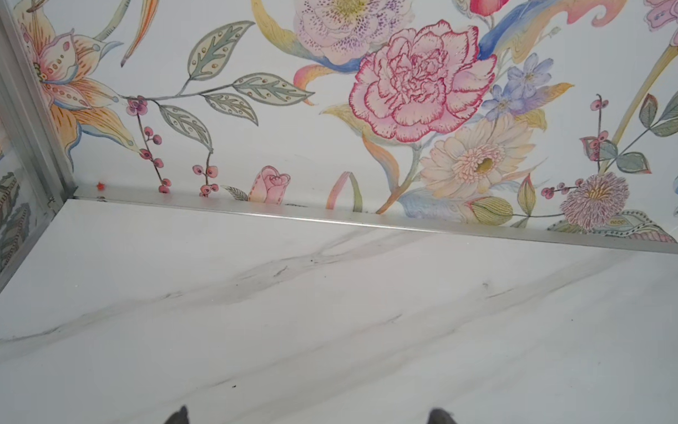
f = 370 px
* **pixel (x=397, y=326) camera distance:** 0.386 metres
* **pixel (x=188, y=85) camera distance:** 0.415 metres
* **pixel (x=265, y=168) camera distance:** 0.486 metres
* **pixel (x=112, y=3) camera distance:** 0.359 metres
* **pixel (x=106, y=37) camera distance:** 0.377 metres
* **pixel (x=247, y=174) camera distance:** 0.490 metres
